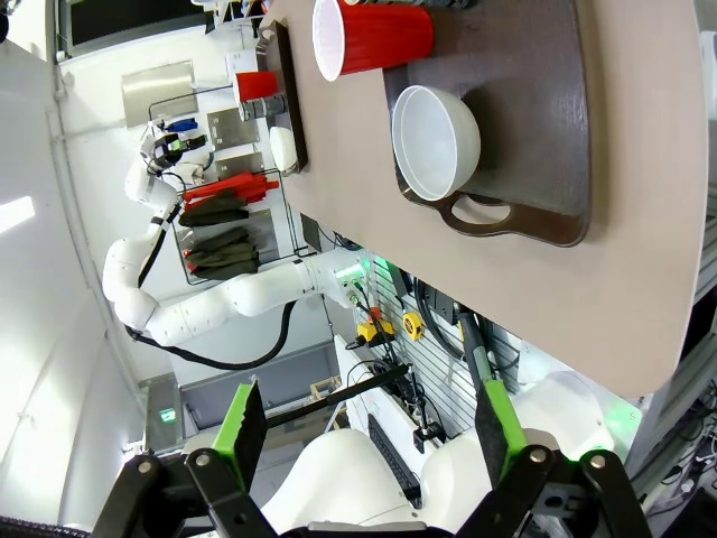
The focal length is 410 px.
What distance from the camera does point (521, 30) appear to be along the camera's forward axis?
0.271m

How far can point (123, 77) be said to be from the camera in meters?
2.898

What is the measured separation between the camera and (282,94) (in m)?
0.921

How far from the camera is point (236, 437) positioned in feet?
0.354

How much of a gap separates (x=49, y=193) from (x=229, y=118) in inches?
72.47

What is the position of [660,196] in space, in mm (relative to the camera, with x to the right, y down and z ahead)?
(197, -54, 216)

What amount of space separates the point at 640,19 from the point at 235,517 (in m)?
0.316

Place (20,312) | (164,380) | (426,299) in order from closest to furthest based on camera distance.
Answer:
(426,299) → (20,312) → (164,380)

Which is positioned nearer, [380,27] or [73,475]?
[380,27]

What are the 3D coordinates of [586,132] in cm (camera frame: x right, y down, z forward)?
(16.2, -10.6, 25.3)

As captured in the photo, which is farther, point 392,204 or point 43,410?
point 43,410

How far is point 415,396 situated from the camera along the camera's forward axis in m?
1.022

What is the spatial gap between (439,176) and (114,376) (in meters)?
4.436

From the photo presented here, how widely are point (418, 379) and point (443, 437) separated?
6.79 inches

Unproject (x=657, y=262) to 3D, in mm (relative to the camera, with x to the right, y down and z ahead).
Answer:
(205, -11, 232)

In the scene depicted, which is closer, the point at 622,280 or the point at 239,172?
the point at 622,280

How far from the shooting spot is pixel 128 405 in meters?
3.885

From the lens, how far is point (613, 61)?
212mm

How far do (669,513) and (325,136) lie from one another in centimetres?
149.9

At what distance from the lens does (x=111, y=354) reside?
12.304 ft

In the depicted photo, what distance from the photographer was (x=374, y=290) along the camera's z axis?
1.142 meters

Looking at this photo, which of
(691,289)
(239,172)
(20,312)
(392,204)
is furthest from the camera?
(239,172)

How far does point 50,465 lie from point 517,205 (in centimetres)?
312.4
